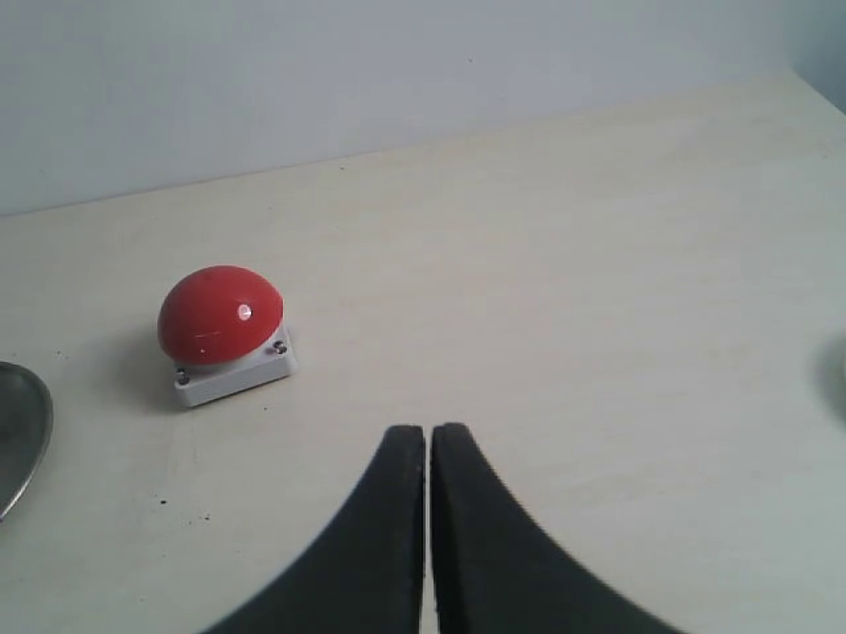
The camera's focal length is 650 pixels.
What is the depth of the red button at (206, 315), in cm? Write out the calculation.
Real span ≈ 8.4 cm
Opposite edges: (158, 319), (282, 309)
Apparent span = √((282 - 158)² + (319 - 309)²) = 124 px
Distance from the camera = focal length · real span / apparent span = 650 · 8.4 / 124 = 44.0 cm
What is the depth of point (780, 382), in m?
0.414
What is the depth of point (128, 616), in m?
0.368
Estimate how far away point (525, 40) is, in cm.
63.9
